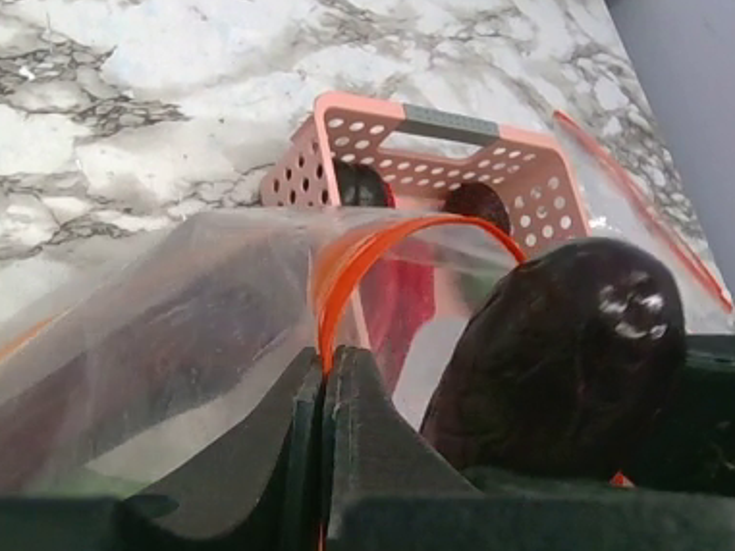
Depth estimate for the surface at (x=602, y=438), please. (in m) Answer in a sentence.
The camera sees the surface at (x=602, y=438) at a depth of 0.140 meters.

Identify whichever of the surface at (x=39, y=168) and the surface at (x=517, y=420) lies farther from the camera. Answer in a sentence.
Of the surface at (x=39, y=168) and the surface at (x=517, y=420), the camera is farther from the surface at (x=39, y=168).

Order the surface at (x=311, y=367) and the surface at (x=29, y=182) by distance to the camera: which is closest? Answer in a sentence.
Of the surface at (x=311, y=367) and the surface at (x=29, y=182), the camera is closer to the surface at (x=311, y=367).

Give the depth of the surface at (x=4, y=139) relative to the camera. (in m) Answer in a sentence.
The z-distance from the camera to the surface at (x=4, y=139) is 0.379 meters.

